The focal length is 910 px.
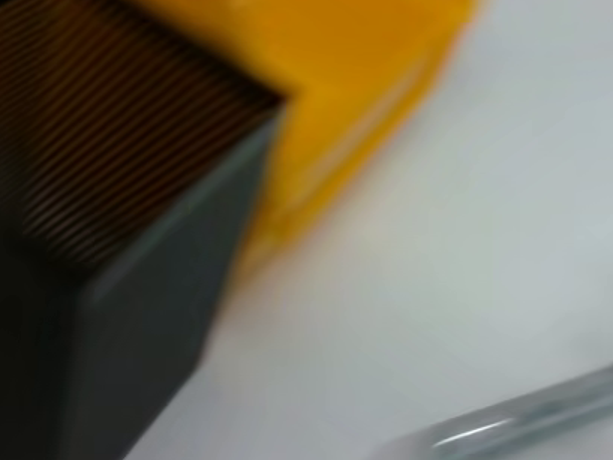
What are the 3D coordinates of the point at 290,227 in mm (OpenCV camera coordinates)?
(-5, -1, 280)

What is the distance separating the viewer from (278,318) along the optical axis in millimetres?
311

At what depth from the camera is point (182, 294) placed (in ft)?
0.711

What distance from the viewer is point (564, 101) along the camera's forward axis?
437 millimetres

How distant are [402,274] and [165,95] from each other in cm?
15.6

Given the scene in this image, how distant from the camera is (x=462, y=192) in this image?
37.7 cm

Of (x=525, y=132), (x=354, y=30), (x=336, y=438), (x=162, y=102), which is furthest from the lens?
(x=525, y=132)

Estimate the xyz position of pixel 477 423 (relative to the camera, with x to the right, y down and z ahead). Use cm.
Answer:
(5.3, 6.0, 29.0)

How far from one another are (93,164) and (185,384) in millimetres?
115

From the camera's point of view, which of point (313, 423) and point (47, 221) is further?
point (313, 423)

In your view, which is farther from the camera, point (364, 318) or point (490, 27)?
point (490, 27)

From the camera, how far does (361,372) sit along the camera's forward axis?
305 mm

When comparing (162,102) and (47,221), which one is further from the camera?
(162,102)

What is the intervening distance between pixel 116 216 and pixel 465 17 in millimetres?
203

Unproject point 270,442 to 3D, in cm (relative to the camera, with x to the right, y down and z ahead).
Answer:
(-1.1, 6.5, 28.0)

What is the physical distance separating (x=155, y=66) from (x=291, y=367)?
12.5cm

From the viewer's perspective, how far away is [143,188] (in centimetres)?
18.7

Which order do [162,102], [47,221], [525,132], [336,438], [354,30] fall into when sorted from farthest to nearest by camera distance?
[525,132]
[354,30]
[336,438]
[162,102]
[47,221]

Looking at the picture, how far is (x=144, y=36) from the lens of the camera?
0.217 meters

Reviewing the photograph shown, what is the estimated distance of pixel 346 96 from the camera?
0.370 meters

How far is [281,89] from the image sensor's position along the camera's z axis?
0.215 m

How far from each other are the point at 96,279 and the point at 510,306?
0.681 ft

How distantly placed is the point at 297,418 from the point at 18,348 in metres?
0.121
